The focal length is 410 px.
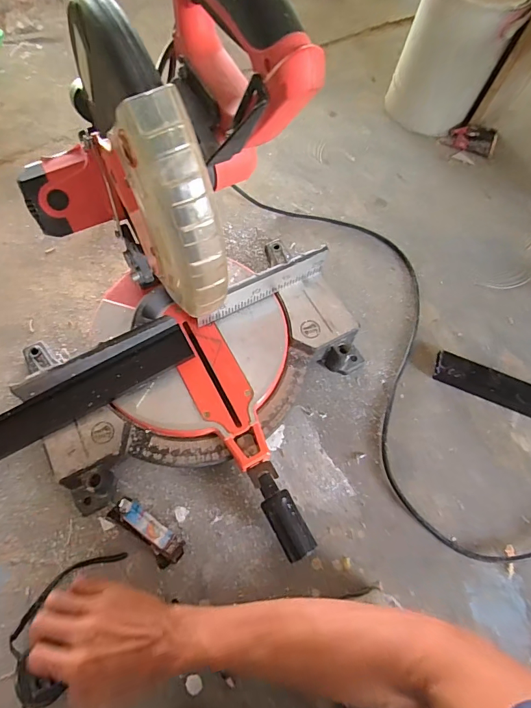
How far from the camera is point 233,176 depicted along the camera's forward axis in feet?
1.24

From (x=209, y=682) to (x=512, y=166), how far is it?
997 mm

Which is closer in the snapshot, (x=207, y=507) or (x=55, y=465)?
(x=55, y=465)

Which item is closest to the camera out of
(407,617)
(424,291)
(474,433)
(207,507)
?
(407,617)

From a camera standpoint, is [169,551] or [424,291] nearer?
[169,551]

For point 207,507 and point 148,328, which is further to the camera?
point 207,507

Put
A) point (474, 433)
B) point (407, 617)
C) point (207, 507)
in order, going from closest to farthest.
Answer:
point (407, 617) < point (207, 507) < point (474, 433)

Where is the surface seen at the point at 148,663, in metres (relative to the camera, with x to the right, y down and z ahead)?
(-0.111, 0.289, 0.406)

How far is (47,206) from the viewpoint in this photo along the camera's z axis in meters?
0.46

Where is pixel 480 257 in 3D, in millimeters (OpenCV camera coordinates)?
(381, -175, 751)

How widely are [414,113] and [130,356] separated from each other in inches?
28.59

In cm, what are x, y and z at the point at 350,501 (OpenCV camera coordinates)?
(11.2, 19.4, 57.4)

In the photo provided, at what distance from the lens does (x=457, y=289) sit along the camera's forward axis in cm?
71.0

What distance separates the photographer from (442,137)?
0.84 m

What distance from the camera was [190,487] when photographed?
56.4cm

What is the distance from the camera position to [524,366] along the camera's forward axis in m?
0.67

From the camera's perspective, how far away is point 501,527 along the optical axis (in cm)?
58.0

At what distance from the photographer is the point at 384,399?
2.070 feet

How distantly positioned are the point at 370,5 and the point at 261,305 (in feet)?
3.07

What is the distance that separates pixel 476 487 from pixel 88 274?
2.170 feet

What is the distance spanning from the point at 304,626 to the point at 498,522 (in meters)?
0.34

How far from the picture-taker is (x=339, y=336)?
585 mm

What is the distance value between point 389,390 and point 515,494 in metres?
0.21
